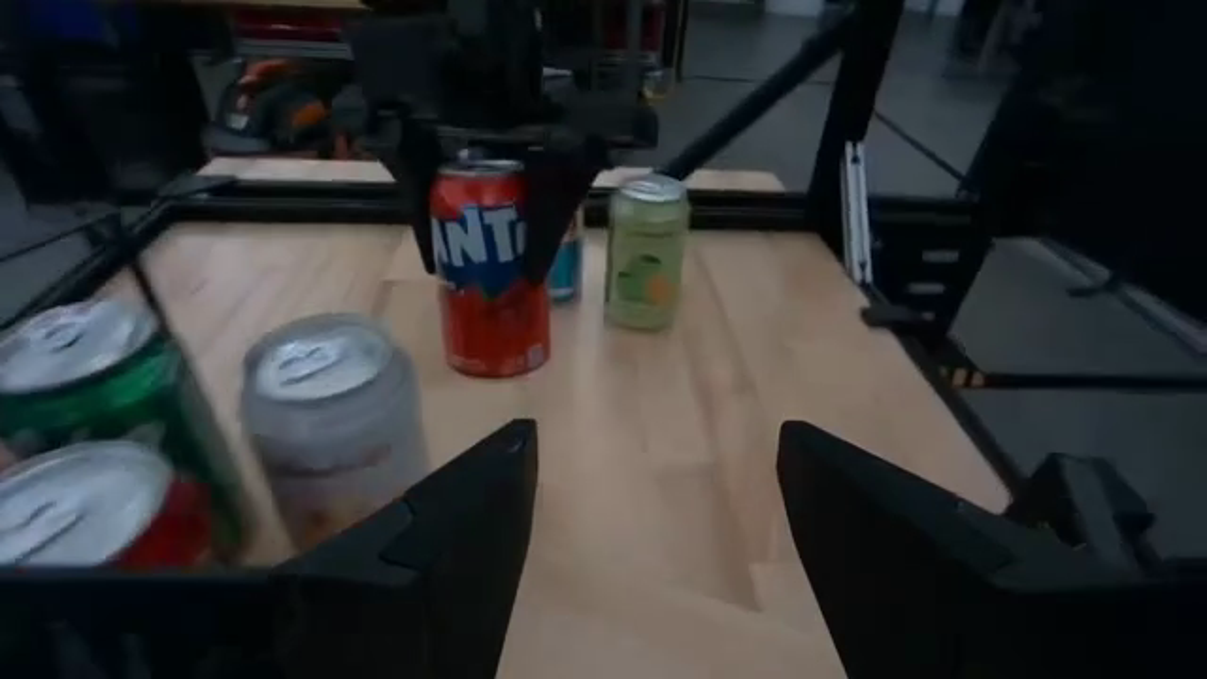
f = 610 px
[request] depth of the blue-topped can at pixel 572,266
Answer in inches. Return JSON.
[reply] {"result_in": 21.9}
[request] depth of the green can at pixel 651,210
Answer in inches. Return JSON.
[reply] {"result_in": 18.7}
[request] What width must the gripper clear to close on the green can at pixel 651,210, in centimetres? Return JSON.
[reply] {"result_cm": 6.1}
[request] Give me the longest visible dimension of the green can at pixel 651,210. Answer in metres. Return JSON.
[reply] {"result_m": 0.129}
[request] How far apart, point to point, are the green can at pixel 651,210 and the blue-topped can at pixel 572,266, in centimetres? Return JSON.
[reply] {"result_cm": 11.0}
